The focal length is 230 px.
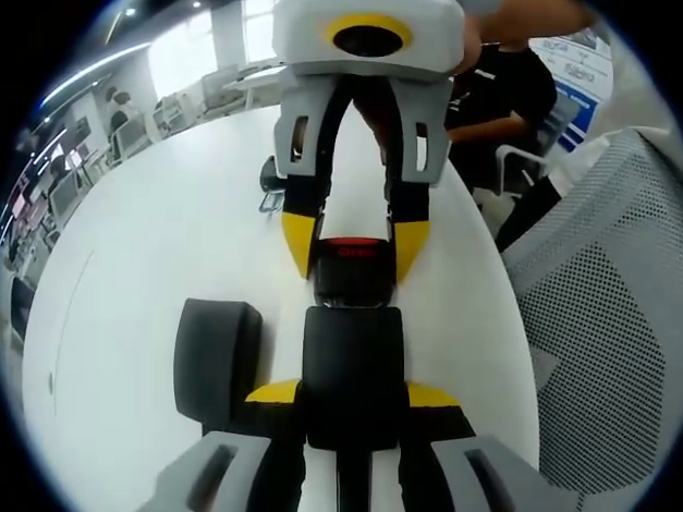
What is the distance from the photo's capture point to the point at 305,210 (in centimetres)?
13.0

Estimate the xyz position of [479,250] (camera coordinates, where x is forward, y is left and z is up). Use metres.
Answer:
(0.176, -0.121, 0.007)

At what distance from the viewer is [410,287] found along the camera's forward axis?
0.515 feet

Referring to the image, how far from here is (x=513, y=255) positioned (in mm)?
162

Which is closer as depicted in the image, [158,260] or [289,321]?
[289,321]

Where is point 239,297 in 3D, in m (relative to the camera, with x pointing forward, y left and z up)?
(0.154, 0.075, -0.030)

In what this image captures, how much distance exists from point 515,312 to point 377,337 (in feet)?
0.419

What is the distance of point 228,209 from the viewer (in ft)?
0.699

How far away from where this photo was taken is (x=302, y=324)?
143mm

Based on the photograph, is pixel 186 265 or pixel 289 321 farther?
pixel 186 265

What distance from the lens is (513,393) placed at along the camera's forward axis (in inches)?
4.07

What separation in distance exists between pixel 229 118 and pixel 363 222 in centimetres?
49.5

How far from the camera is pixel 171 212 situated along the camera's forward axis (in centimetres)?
22.1

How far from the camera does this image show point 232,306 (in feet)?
0.409

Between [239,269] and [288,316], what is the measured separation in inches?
2.32

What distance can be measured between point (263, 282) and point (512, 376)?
0.195 metres

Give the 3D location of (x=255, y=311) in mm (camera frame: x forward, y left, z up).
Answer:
(134, 54, -34)

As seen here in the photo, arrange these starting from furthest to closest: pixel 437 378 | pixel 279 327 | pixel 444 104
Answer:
pixel 279 327
pixel 437 378
pixel 444 104

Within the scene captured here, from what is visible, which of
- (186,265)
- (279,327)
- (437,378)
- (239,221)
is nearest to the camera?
(437,378)

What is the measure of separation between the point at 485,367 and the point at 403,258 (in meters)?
0.094

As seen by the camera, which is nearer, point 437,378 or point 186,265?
point 437,378

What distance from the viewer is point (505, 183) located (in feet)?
2.360

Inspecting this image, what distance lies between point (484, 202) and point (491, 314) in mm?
1487
